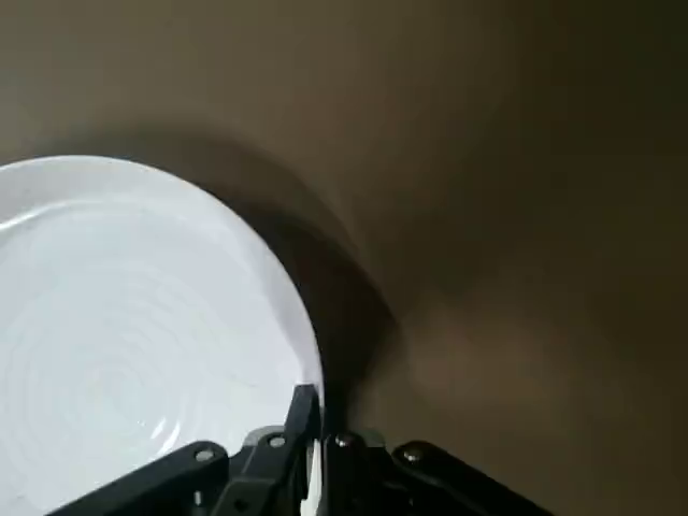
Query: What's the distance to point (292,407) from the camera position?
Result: Looks like 13.1 centimetres.
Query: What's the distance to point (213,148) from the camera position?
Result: Looks like 16.3 centimetres.
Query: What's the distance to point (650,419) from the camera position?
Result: Looks like 17.4 centimetres.
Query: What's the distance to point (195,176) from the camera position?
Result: Looks like 16.3 centimetres.
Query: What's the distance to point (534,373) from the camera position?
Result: Looks like 17.1 centimetres.
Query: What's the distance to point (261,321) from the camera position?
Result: Looks like 16.1 centimetres.
